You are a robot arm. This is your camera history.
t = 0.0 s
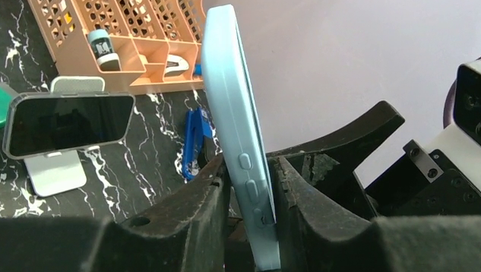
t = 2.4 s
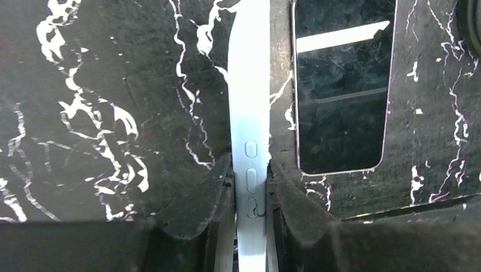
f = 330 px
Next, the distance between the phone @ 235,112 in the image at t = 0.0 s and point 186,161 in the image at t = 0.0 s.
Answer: 21.3 in.
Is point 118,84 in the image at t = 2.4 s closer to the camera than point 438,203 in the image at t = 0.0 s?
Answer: No.
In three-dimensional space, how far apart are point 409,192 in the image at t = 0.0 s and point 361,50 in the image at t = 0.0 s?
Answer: 21.4 in.
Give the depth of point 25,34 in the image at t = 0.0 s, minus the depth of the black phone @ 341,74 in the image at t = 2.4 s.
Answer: 10.0 in.
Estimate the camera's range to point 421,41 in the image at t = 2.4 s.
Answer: 9.2 in.
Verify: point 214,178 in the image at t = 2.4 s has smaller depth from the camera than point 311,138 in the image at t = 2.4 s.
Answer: Yes.
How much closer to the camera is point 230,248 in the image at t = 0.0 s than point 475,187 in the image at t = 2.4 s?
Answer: 2.4 in.
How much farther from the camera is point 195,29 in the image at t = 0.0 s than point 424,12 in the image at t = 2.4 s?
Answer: 21.0 in.
